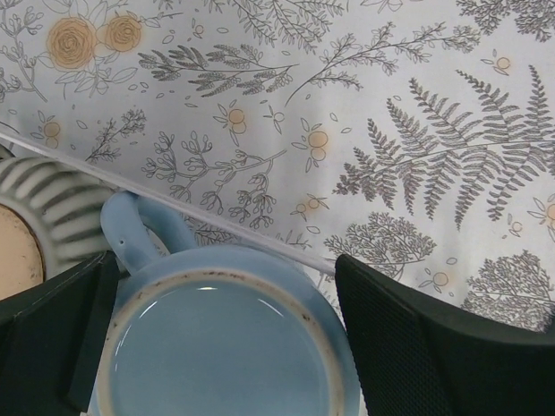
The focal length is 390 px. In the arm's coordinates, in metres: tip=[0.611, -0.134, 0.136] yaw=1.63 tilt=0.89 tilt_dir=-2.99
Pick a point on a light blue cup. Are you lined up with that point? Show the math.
Light blue cup: pixel (226, 348)
Going straight down, the gripper lands at: (224, 258)
Error right in the picture ≈ 0.002 m
Error up in the picture ≈ -0.029 m
Picture right, in the arm's axes = (cos(yaw), sin(yaw)) = (cos(1.63), sin(1.63)) = (-0.059, 0.998)
Picture up, in the arm's axes = (-sin(yaw), cos(yaw)) = (-0.998, -0.059)
Move = error right × picture right + error up × picture up = 0.002 × (-0.059, 0.998) + (-0.029) × (-0.998, -0.059) = (0.029, 0.004) m
Target = tip + move = (0.611, -0.134) + (0.029, 0.004) = (0.640, -0.130) m
Distance to move = √(0.029² + 0.004²) = 0.029 m
Lined up (within 0.02 m)? 0.029 ≥ 0.02, so no
